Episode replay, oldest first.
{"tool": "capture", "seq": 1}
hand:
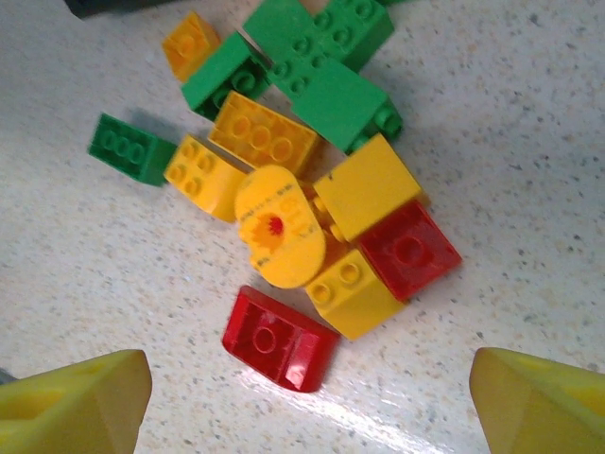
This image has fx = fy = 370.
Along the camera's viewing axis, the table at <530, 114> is 16 centimeters out.
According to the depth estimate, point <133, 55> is 29 centimeters from the camera.
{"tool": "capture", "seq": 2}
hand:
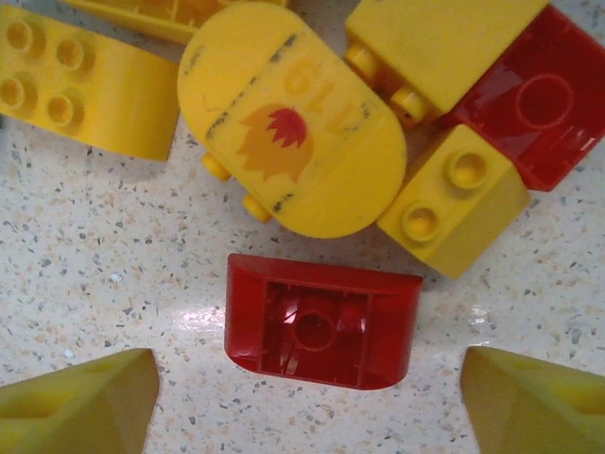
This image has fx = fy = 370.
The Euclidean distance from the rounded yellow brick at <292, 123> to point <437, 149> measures 4 centimeters.
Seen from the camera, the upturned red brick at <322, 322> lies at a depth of 11 centimeters.
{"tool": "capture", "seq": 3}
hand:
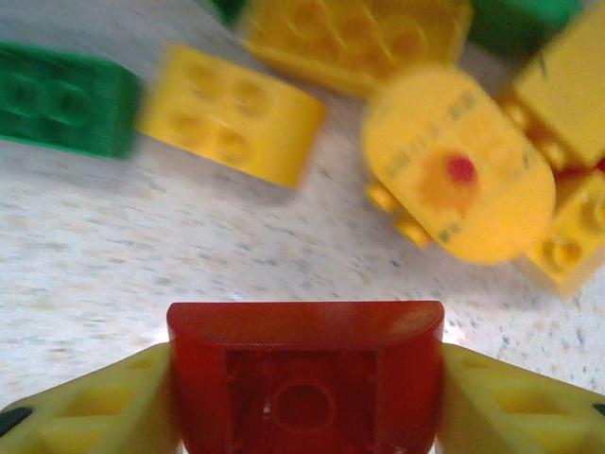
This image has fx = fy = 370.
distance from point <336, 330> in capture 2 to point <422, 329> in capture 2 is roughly 4 centimeters
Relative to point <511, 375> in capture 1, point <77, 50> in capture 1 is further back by 25 centimeters.
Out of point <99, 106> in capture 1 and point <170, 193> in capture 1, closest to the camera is point <170, 193> in capture 1.
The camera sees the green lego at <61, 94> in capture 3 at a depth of 12 centimeters.
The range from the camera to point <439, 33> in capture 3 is 11 centimeters.
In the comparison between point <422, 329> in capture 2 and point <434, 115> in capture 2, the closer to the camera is point <434, 115> in capture 2.
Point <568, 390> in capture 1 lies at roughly 7 centimeters from the camera.
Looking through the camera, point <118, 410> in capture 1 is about 8 centimeters away.
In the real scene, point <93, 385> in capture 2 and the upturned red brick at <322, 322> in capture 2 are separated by 6 centimeters, point to point.
